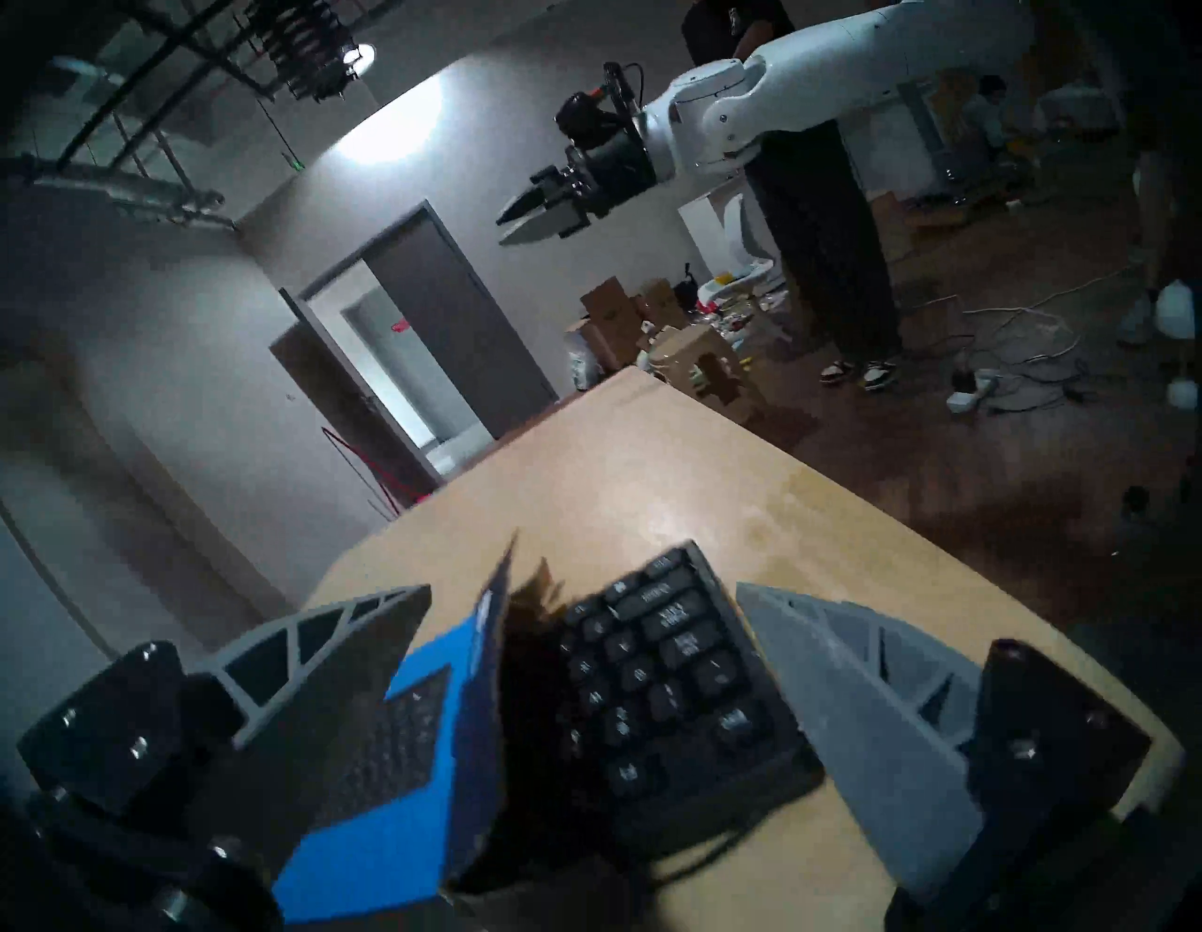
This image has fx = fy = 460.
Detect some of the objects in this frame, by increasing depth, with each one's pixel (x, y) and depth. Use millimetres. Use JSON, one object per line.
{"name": "white power strip", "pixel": [987, 381], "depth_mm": 1218}
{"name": "brown cardboard box", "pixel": [728, 391], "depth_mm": 2102}
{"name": "brown cardboard box", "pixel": [895, 237], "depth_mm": 2660}
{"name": "brown cardboard box", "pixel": [614, 315], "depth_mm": 3513}
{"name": "brown cardboard box", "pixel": [657, 301], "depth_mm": 3620}
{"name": "brown cardboard box", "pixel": [595, 340], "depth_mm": 3685}
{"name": "gray door", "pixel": [427, 277], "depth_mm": 4007}

